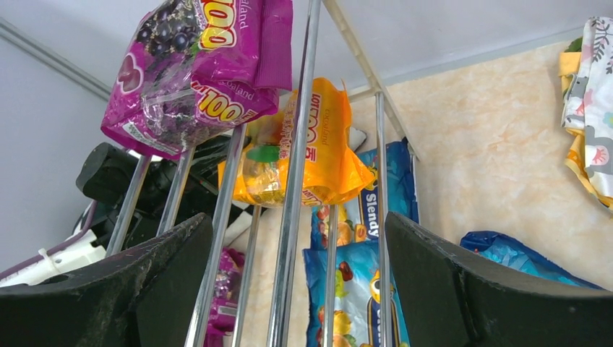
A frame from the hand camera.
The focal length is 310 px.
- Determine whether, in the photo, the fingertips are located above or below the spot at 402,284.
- Above.
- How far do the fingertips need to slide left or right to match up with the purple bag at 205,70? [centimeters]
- Left by 6.0 centimeters.
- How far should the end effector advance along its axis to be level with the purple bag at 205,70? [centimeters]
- 9.9 centimeters.
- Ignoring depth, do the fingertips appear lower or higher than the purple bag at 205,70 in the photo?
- Lower.
